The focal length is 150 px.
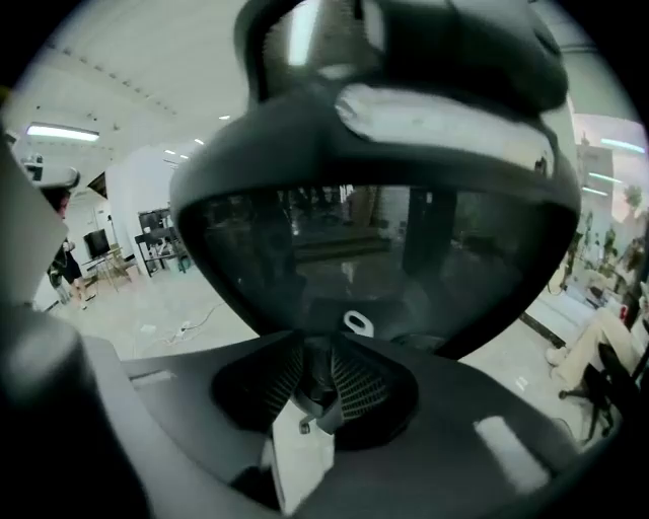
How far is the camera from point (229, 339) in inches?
42.22

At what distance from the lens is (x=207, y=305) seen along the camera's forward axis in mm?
1461

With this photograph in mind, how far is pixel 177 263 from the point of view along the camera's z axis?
7.564ft

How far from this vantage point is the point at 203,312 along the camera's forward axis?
135.0cm

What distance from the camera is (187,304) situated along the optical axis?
1.461m

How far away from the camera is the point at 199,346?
0.965m

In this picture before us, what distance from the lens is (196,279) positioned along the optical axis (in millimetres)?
2048

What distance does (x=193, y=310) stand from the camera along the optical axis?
1.372 meters

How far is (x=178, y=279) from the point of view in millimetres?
2056
